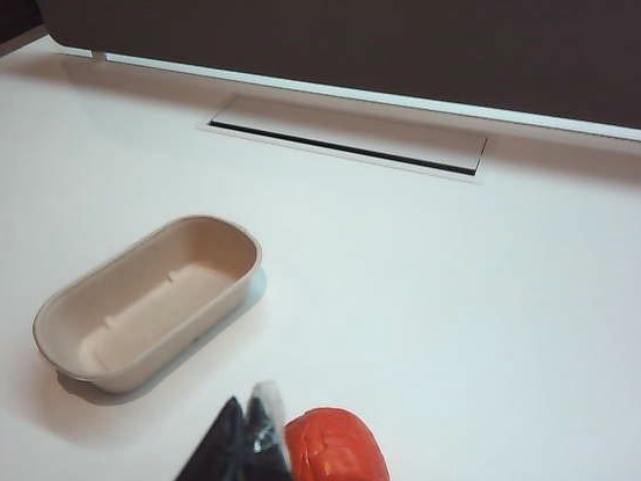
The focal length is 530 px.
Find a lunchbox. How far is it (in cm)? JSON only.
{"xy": [146, 301], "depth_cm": 48.8}
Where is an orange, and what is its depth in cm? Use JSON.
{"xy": [337, 449], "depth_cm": 29.5}
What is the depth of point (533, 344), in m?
0.430
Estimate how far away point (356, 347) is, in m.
0.438
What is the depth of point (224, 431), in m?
0.086
